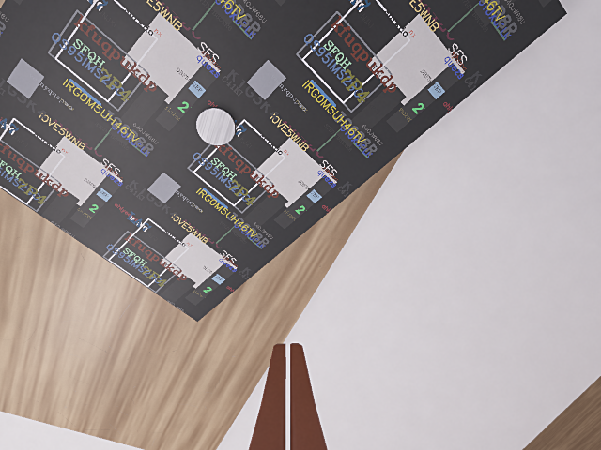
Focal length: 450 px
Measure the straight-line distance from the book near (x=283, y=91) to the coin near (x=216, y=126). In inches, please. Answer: ~1.4 in.
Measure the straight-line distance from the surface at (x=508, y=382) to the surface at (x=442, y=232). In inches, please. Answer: ~5.6 in.
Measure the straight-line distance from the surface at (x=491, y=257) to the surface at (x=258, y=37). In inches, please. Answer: ~7.1 in.
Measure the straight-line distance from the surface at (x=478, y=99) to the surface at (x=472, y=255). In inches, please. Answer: ~3.6 in.
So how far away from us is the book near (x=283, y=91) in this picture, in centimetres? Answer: ~20.1 cm.
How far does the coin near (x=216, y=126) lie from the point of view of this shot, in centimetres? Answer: ~20.7 cm.
